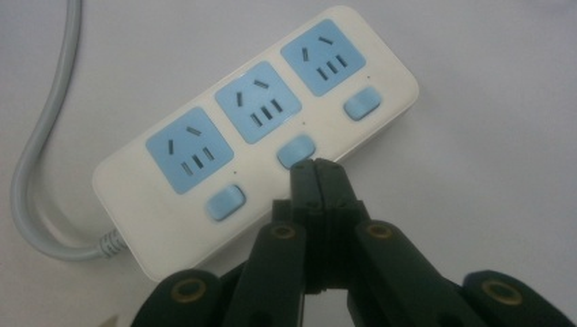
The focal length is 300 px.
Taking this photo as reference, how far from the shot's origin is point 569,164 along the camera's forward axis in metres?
0.174

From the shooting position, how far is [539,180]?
0.566 feet

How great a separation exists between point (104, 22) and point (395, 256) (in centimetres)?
22.5

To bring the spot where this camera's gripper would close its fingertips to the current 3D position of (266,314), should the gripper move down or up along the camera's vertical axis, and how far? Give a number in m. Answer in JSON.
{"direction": "down", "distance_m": 0.018}

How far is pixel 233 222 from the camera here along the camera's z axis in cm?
14.1

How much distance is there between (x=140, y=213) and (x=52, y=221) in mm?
72

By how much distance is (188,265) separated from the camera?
13.8 centimetres

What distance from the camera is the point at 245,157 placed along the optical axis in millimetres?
146

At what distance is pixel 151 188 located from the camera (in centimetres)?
14.4

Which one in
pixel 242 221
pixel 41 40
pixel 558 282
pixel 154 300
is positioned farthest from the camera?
pixel 41 40

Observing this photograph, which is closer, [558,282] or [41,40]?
[558,282]

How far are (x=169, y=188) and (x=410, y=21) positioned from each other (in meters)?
0.179

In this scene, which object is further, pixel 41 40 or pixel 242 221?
pixel 41 40

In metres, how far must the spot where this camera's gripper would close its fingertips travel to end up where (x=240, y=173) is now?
0.046

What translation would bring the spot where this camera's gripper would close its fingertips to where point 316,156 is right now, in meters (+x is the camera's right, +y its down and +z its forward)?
(0.005, -0.010, 0.034)

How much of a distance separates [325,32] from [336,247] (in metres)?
0.122

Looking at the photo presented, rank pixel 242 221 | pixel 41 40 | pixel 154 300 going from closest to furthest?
pixel 154 300 → pixel 242 221 → pixel 41 40

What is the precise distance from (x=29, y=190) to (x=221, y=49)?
5.61 inches

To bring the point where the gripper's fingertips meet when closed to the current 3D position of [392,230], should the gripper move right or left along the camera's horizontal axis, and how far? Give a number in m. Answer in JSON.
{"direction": "right", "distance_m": 0.017}

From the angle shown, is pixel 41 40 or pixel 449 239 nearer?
pixel 449 239

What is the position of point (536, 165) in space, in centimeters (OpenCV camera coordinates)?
(14.8, 0.1, 17.4)

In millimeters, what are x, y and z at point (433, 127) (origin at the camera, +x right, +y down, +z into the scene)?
(88, -22, 178)

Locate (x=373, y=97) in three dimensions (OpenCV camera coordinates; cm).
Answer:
(4.3, -3.3, 14.9)

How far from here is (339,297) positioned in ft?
0.531

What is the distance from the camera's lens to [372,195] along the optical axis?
171mm

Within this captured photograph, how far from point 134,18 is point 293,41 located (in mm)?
115

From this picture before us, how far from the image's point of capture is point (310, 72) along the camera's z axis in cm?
15.4
